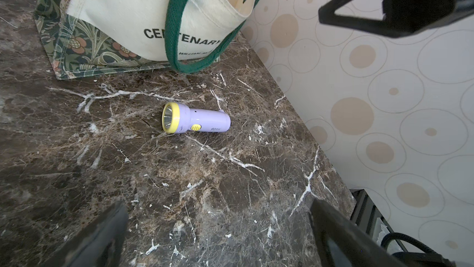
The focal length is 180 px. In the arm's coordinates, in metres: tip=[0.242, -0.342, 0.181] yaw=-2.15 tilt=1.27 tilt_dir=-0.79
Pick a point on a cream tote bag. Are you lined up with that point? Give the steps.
Cream tote bag: pixel (141, 5)
Spot straight below the gripper: (134, 251)
Error right in the image ≈ -0.084 m, ignoring height (the point only appears right of the landing spot because of the viewpoint)
Error up in the image ≈ 0.190 m
Image right, in the arm's axes = (cos(yaw), sin(yaw)) = (cos(-2.15), sin(-2.15)) = (-0.547, -0.837)
Image up, in the arm's axes = (-sin(yaw), cos(yaw)) = (0.837, -0.547)
Move = error right * image right + error up * image up = -0.084 * (-0.547, -0.837) + 0.190 * (0.837, -0.547) = (0.205, -0.034) m
New position = tip + move = (0.242, -0.342) + (0.205, -0.034) = (0.447, -0.376) m
Distance to move = sqrt(0.205^2 + (-0.034)^2) = 0.208 m
Lined up (within 0.02 m)? 0.208 >= 0.02, so no
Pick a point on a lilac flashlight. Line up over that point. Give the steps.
Lilac flashlight: pixel (183, 118)
Spot straight below the gripper: (134, 251)
Error right in the image ≈ 0.017 m
Error up in the image ≈ 0.149 m
Image right, in the arm's axes = (cos(yaw), sin(yaw)) = (cos(-2.15), sin(-2.15)) = (-0.547, -0.837)
Image up, in the arm's axes = (-sin(yaw), cos(yaw)) = (0.837, -0.547)
Move = error right * image right + error up * image up = 0.017 * (-0.547, -0.837) + 0.149 * (0.837, -0.547) = (0.115, -0.096) m
New position = tip + move = (0.242, -0.342) + (0.115, -0.096) = (0.357, -0.438) m
Distance to move = sqrt(0.115^2 + (-0.096)^2) = 0.150 m
Already lined up (within 0.02 m)? 0.150 >= 0.02, so no
